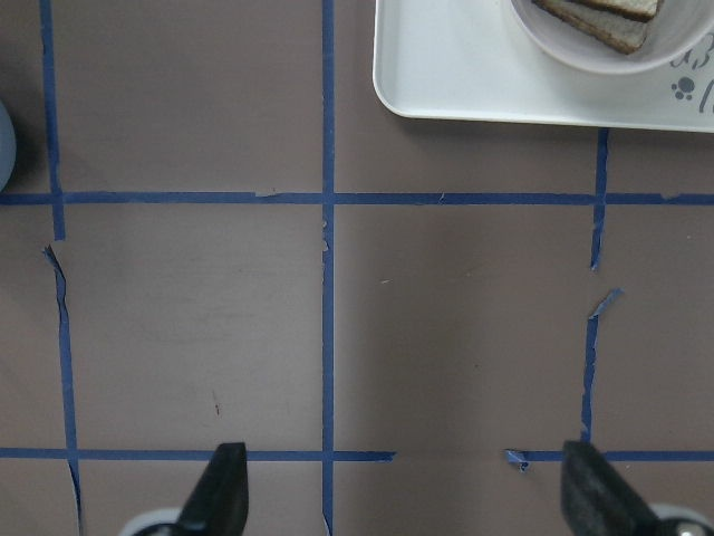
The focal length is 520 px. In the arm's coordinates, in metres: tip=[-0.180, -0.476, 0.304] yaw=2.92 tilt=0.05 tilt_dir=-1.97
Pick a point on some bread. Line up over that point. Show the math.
Bread: pixel (623, 34)
Going straight down, the gripper lands at: (373, 310)
Error right in the picture ≈ 0.208 m
Error up in the picture ≈ 0.230 m
Picture right, in the arm's axes = (cos(yaw), sin(yaw)) = (cos(2.92), sin(2.92)) = (-0.976, 0.220)
Picture up, in the arm's axes = (-sin(yaw), cos(yaw)) = (-0.220, -0.976)
Move = error right × picture right + error up × picture up = 0.208 × (-0.976, 0.220) + 0.230 × (-0.220, -0.976) = (-0.254, -0.179) m
Target = tip + move = (-0.180, -0.476) + (-0.254, -0.179) = (-0.434, -0.655) m
Length of the move = √((-0.254)² + (-0.179)²) = 0.311 m
Lined up before moving (within 0.02 m)? 0.311 ≥ 0.02, so no
